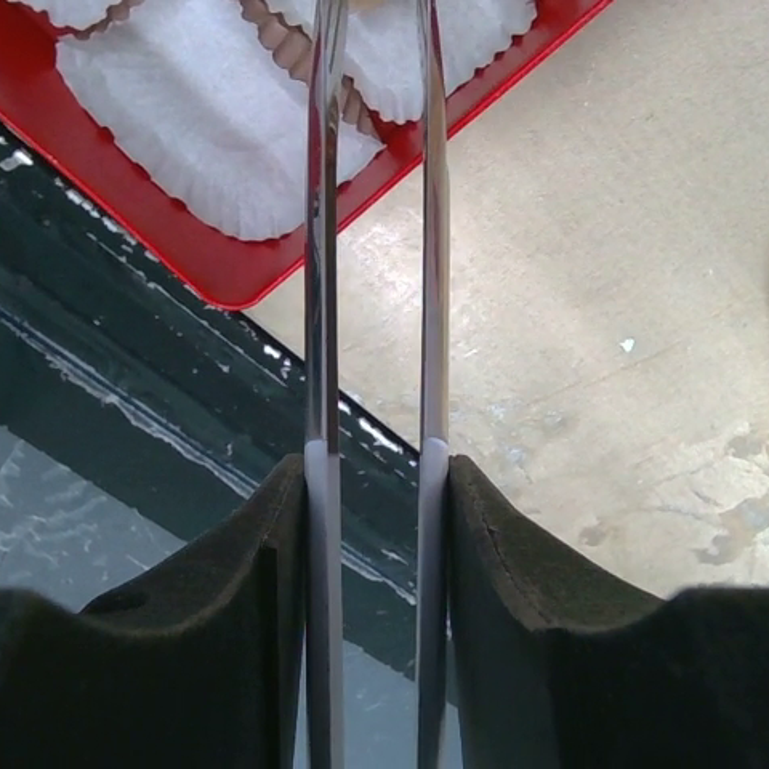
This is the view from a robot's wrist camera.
gripper close to the red box seen at (2,64): should it move right or left to back off?
[A] right
[B] left
Answer:
A
Would the gripper fingertips undershoot the red box seen at (2,64) given a forward move of 5 cm?
[A] No
[B] Yes
Answer:
B
